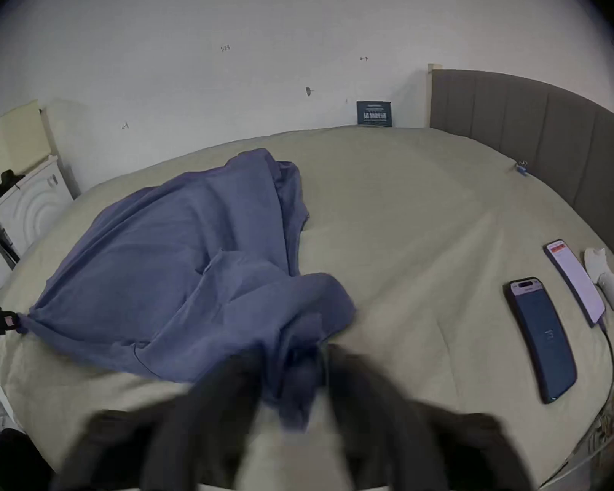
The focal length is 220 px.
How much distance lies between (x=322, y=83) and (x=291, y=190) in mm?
827

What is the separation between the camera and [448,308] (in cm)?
17.4

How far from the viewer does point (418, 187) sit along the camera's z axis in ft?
1.138

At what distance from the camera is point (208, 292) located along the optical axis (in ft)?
0.582

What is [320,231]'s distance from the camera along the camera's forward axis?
0.276 metres

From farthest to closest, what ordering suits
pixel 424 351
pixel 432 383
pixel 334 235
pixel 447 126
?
pixel 447 126, pixel 334 235, pixel 424 351, pixel 432 383

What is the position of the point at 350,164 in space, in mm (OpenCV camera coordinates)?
(96, -181, 455)

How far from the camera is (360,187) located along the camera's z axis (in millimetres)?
361

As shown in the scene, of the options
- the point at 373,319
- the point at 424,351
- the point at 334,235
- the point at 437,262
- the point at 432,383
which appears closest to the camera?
the point at 432,383

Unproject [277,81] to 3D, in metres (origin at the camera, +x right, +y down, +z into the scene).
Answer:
(-0.122, -0.738, 0.785)

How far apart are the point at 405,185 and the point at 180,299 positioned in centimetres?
38.1

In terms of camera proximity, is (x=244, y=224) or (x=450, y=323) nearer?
(x=450, y=323)

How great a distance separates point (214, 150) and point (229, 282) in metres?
0.822

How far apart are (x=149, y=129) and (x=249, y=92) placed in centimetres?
56.6

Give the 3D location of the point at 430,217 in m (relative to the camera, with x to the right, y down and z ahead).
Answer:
(0.177, -0.040, 0.278)

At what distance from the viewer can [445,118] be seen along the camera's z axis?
703 millimetres

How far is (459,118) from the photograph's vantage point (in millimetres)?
611

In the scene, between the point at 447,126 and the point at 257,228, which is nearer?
the point at 257,228

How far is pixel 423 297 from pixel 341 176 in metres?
0.290

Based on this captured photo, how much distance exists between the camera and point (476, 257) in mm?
214

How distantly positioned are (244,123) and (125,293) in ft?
3.151

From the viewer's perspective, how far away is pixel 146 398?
0.416 ft
